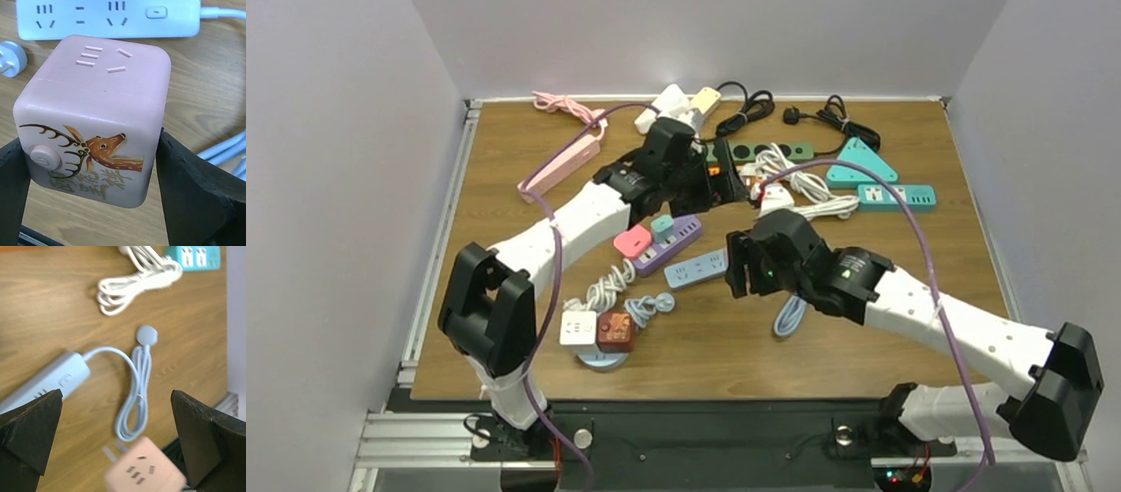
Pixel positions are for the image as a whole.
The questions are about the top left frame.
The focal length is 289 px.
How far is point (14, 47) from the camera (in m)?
0.290
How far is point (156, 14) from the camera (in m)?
0.256
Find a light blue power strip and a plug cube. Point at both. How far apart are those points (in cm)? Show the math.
Light blue power strip: at (107, 12), depth ≈ 26.4 cm
Plug cube: at (97, 97), depth ≈ 10.7 cm
Gap across the image ≈ 8.1 cm
Depth gap = 26.4 - 10.7 = 15.7 cm
Straight-line distance = √(gap across the image² + depth gap²) = √(8.1² + 15.7²) = 17.7 cm
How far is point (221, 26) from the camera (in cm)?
27.6
